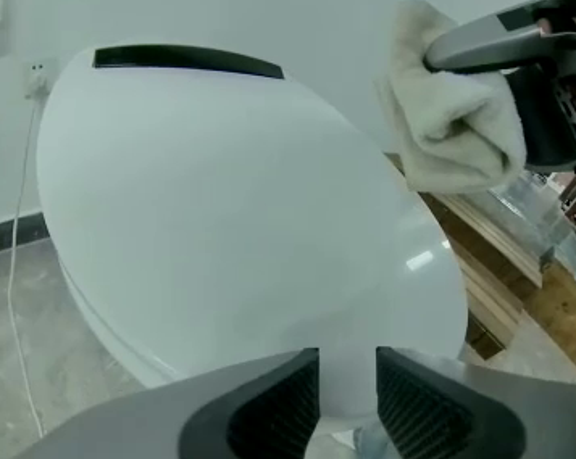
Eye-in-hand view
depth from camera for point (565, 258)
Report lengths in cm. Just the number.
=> 62.7
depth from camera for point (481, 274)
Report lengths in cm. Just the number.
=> 73.5
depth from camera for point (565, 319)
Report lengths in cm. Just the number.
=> 58.3
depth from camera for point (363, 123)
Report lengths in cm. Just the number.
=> 98.3
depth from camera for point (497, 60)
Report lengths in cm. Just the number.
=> 9.2
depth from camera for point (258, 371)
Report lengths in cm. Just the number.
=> 7.8
